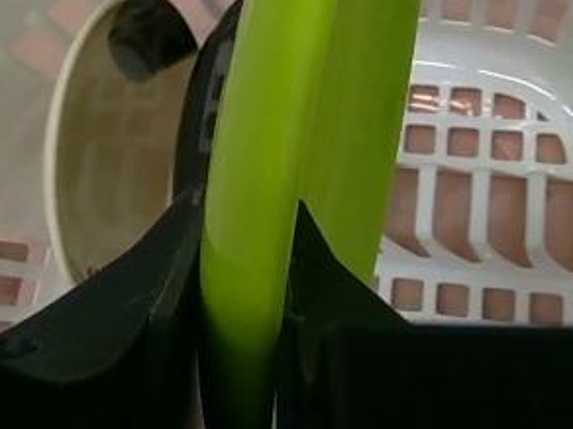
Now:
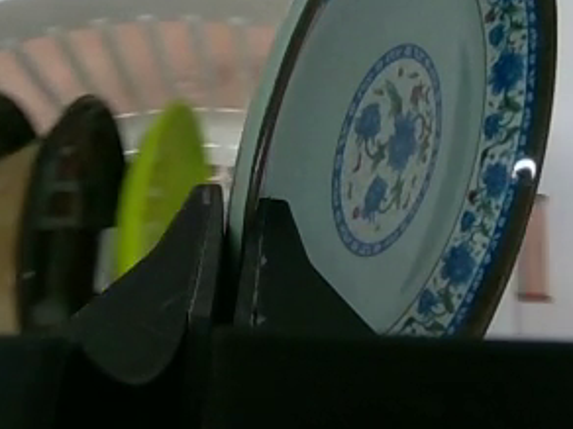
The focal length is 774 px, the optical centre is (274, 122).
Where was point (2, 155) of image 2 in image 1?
[157, 68]
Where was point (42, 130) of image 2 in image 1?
[200, 39]
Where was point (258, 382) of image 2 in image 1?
on the gripper
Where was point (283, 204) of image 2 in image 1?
on the gripper
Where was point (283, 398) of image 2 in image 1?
on the gripper
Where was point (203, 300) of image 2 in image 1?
on the gripper
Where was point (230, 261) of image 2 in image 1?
on the gripper
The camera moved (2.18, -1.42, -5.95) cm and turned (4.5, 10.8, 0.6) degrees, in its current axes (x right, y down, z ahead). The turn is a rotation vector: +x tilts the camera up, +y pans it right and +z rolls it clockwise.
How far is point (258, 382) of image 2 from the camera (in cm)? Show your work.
Match in image 1: it moves with the camera, so can't triangulate
Depth ≈ 3.3 cm
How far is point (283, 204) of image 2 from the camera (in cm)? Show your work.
Match in image 1: it moves with the camera, so can't triangulate
Depth ≈ 13.4 cm
